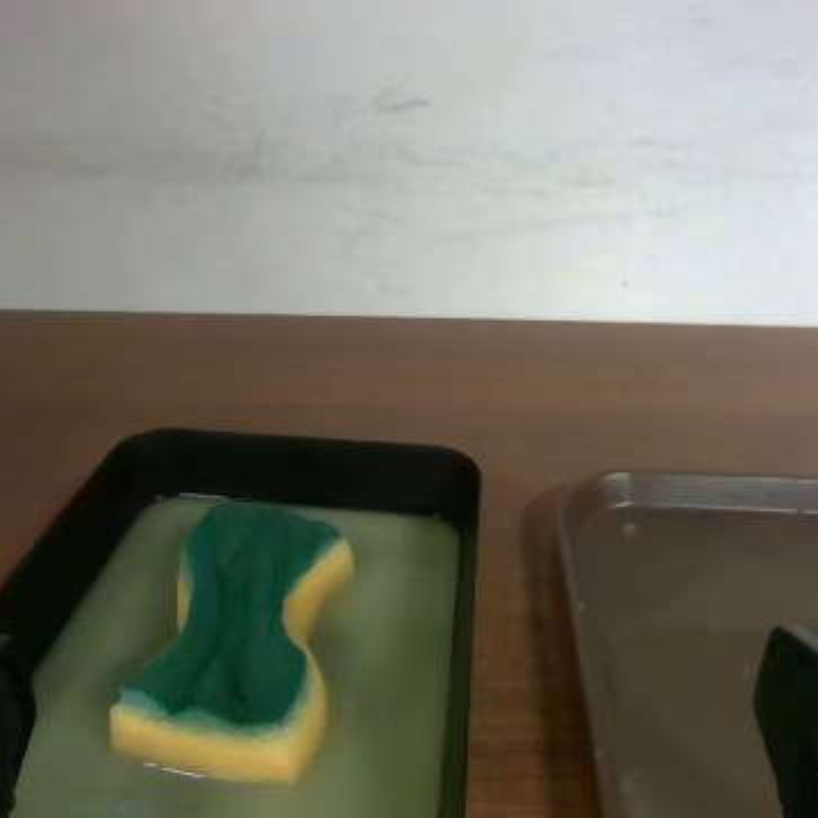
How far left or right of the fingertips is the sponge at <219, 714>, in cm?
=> left by 6.2 centimeters
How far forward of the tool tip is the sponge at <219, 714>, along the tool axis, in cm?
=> about 11.0 centimeters
